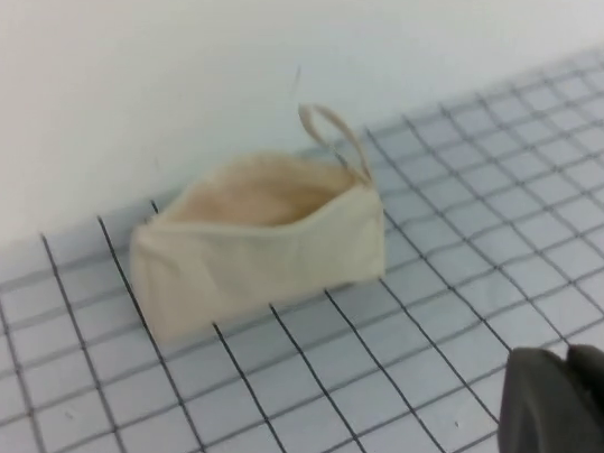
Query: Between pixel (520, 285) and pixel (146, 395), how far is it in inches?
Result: 12.8 in.
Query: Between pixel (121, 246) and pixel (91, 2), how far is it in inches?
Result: 8.2 in.
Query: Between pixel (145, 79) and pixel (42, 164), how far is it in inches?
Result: 4.2 in.
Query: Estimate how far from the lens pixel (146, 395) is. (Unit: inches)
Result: 19.2 in.
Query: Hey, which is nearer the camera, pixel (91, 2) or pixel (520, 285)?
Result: Pixel (91, 2).
